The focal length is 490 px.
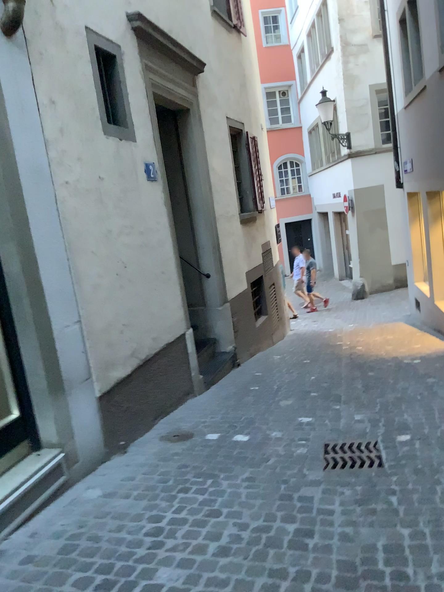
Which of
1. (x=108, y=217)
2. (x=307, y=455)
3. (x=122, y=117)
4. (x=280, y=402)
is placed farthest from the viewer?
(x=280, y=402)

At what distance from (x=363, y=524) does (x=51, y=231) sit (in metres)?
2.38

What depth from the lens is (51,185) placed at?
3.05m

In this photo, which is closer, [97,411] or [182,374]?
[97,411]

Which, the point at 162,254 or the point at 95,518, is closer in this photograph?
the point at 95,518

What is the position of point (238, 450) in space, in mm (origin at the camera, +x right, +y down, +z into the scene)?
(120, 1119, 3408)

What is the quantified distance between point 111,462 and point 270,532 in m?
1.33

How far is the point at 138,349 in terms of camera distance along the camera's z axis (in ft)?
13.1

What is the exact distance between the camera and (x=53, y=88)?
316 cm

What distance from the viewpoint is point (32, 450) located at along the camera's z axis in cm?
289

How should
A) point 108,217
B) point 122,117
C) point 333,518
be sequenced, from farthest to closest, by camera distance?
point 122,117, point 108,217, point 333,518

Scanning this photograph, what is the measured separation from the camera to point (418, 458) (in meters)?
3.09

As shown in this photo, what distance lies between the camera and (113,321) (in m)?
3.66

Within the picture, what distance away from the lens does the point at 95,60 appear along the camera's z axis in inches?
148

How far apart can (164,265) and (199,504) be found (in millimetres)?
2422

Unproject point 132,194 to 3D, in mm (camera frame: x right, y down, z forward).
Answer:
(-735, -786, 4059)

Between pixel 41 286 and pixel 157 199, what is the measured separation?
193 centimetres

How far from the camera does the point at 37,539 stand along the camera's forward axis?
2.41 metres

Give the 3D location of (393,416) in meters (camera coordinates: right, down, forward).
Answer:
(1.37, 1.01, 3.92)

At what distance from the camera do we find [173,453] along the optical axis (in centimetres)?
339

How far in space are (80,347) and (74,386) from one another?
10.2 inches

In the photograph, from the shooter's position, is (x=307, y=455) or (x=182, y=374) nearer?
(x=307, y=455)

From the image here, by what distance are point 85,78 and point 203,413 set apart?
2829mm
